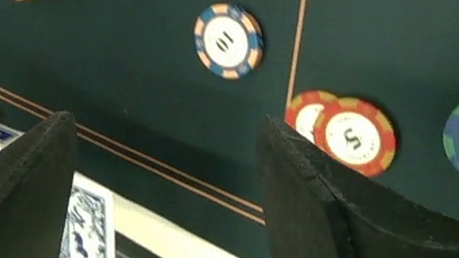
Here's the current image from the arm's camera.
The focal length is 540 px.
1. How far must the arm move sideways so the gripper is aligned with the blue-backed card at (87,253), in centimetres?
4.2 centimetres left.
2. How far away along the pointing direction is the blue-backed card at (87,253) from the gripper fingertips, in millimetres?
17 millimetres.
